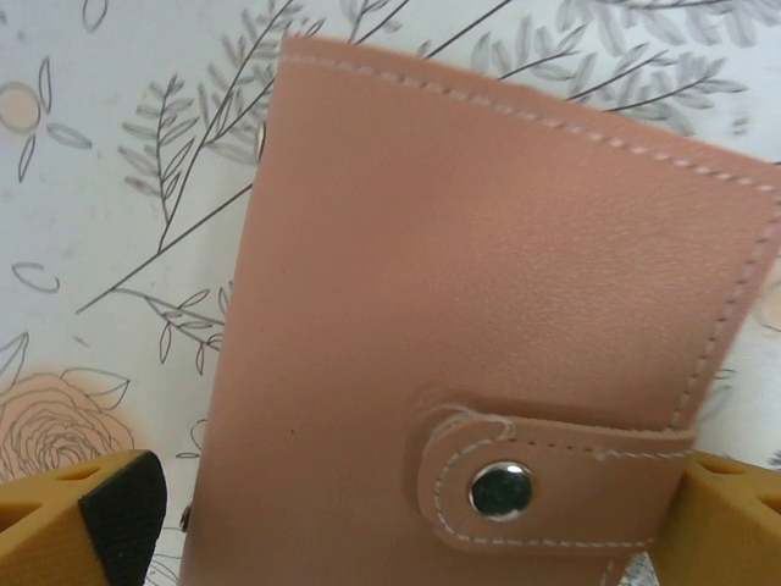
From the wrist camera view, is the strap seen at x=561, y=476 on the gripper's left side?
Nope.

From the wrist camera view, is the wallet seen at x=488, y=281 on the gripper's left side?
Nope.

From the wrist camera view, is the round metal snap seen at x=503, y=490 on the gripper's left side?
Nope.

